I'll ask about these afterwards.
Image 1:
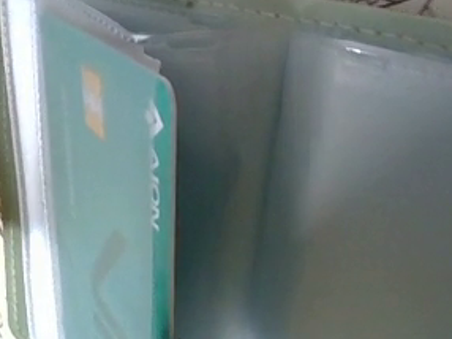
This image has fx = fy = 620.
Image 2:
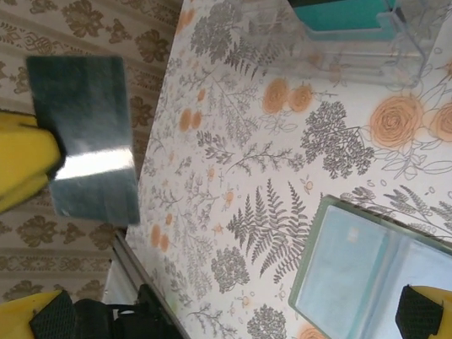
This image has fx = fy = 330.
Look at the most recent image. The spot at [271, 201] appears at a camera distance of three hundred forty millimetres.
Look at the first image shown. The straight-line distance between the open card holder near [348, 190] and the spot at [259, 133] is seventeen millimetres.
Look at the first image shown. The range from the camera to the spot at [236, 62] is ninety-six millimetres.
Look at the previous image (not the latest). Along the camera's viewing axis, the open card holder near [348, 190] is ninety-three millimetres out.
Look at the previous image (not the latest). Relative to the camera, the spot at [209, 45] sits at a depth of ninety-seven millimetres.
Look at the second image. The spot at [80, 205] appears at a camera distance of one hundred seventy-seven millimetres.
